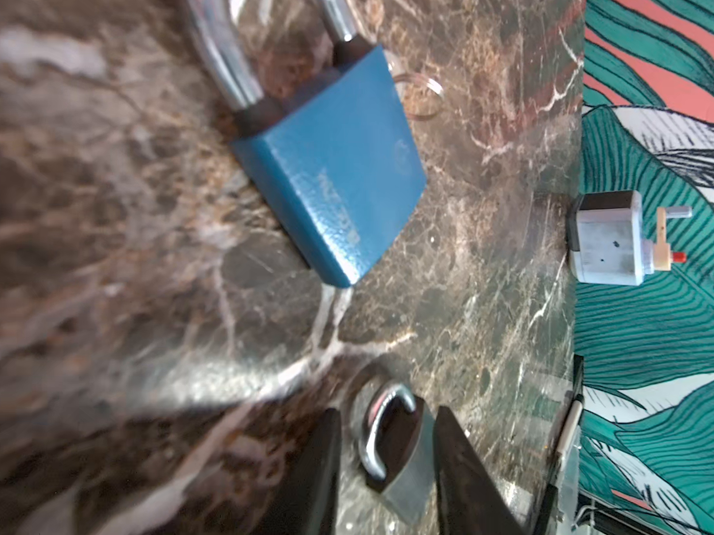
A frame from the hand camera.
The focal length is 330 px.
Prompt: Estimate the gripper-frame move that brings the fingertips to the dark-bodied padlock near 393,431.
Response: 0.5 cm to the right, 2.0 cm down, 1.3 cm forward

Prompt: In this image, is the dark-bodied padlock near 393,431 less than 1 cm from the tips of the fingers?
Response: No

